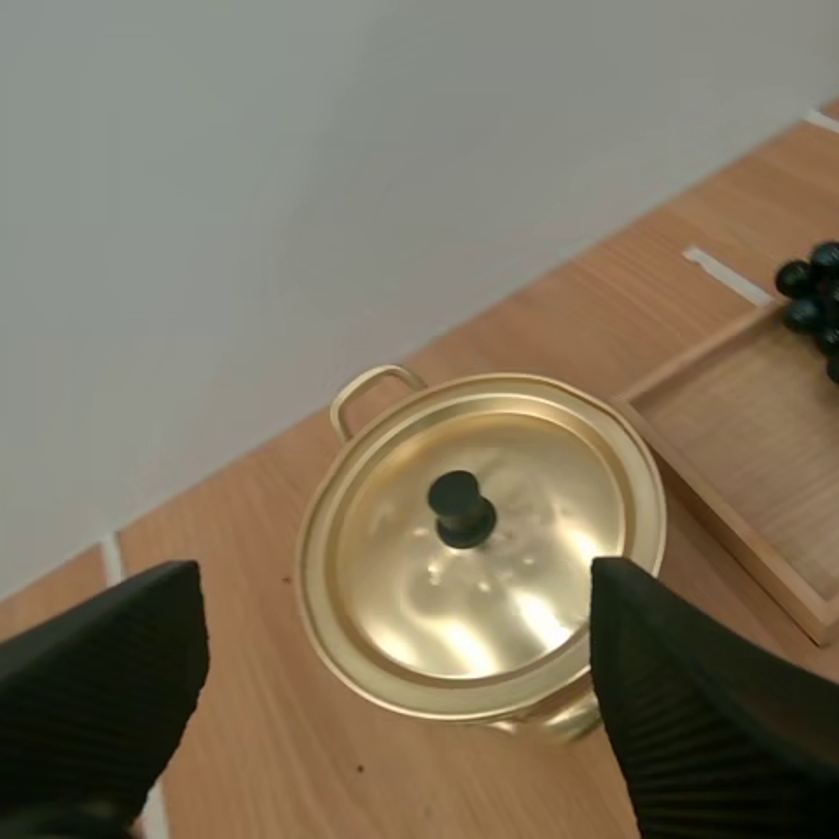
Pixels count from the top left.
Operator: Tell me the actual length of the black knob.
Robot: 1.2 inches
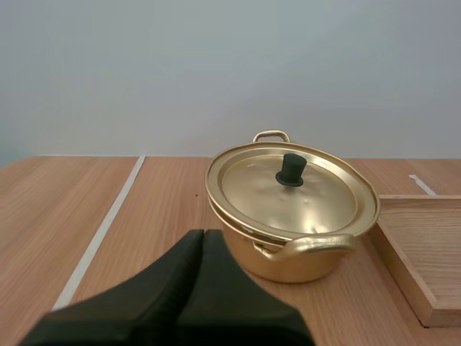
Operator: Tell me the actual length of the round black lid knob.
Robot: 1.2 inches
